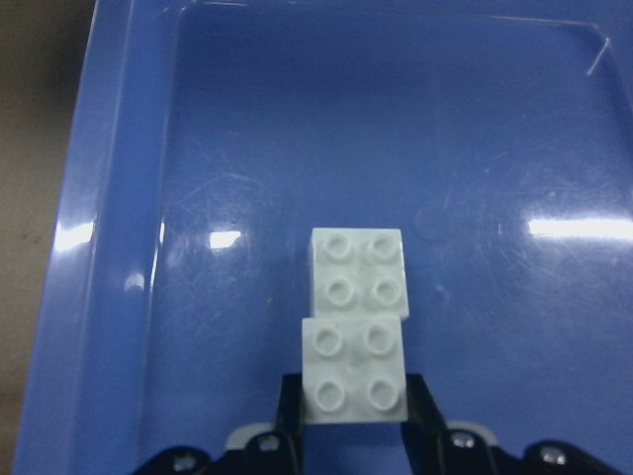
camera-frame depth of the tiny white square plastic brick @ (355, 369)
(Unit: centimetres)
14.2 cm
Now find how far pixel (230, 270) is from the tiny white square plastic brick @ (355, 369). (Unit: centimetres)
6.1 cm
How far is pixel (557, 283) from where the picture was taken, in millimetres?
184 mm
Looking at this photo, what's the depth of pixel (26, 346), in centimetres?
15.7 cm
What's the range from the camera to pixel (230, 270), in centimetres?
17.3 cm
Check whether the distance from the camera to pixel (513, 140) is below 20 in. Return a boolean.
True
